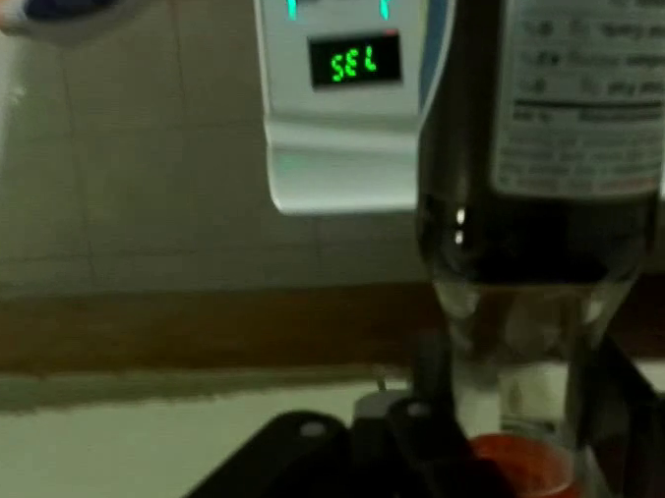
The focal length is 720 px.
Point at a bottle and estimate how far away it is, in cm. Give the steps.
Pixel: (552, 102)
Edge pixels: (420, 162), (658, 200)
Size in the image = sqrt((658 - 420)^2 + (200 - 162)^2) = 241 px
Physical size ≈ 4.4 cm
Distance from the camera = focal length * physical size / size in the image = 720 * 4.4 / 241 = 13.1 cm
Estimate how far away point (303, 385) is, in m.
0.34
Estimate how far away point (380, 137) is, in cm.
29.5
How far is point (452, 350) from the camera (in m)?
0.15
